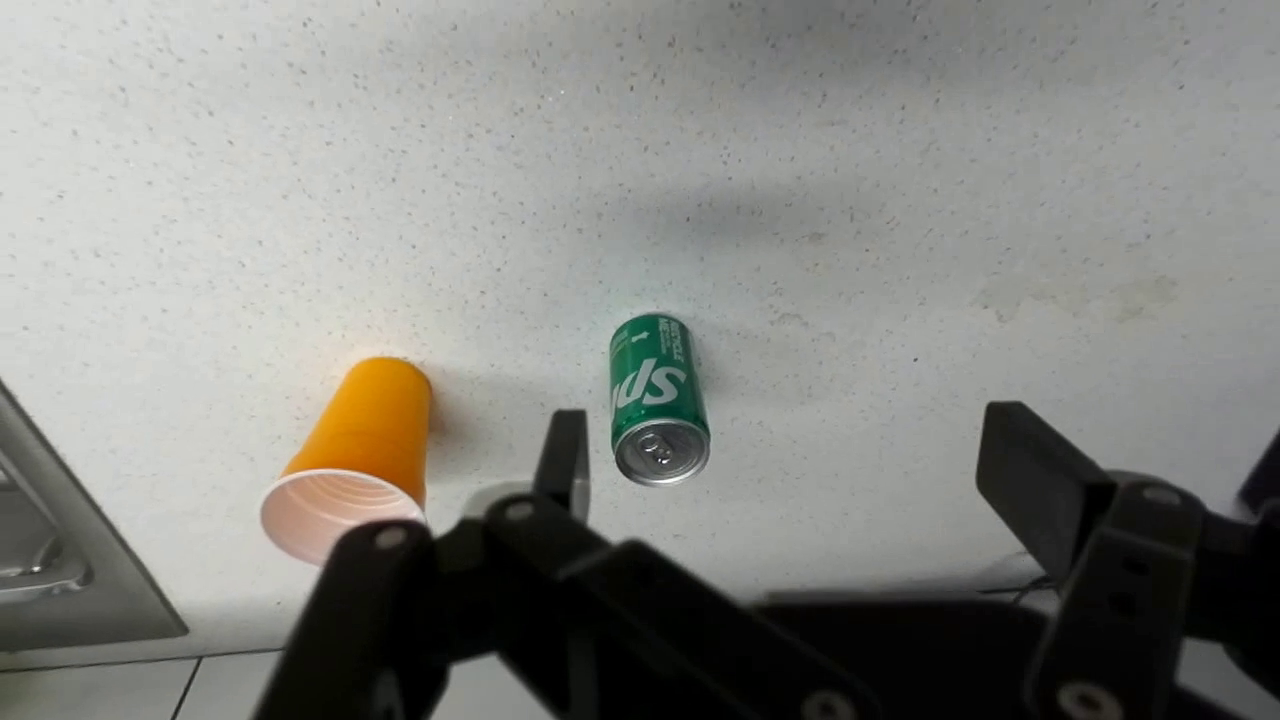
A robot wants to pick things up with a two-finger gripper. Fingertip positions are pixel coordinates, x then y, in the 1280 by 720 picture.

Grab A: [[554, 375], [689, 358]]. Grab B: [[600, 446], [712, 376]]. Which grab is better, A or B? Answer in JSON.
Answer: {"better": "B", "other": "slips"}

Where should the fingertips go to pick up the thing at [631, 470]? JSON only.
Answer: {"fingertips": [[594, 422], [723, 409]]}

